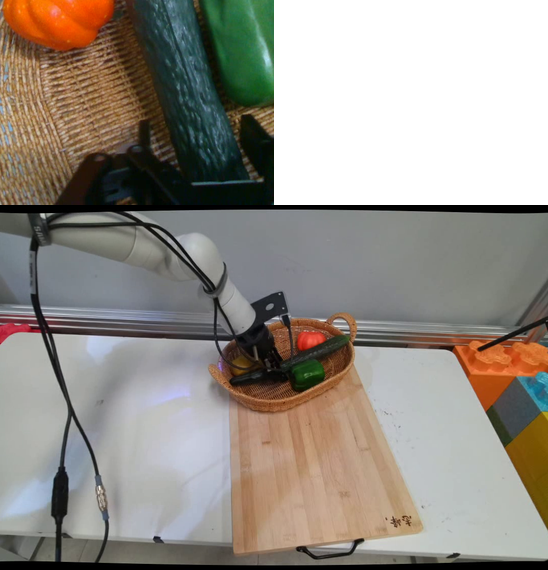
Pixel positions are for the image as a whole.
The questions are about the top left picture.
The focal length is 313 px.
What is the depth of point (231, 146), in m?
0.170
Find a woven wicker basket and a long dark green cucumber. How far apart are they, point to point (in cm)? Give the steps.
Woven wicker basket: at (18, 127), depth ≈ 22.0 cm
Long dark green cucumber: at (179, 59), depth ≈ 17.2 cm
Offset across the image ≈ 11.4 cm
Depth offset = 22.0 - 17.2 = 4.8 cm
Total distance = √(offset across the image² + depth offset²) = √(11.4² + 4.8²) = 12.4 cm
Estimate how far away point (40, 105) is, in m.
0.230
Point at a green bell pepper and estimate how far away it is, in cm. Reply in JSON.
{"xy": [255, 33], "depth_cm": 16.5}
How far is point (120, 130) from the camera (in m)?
0.220
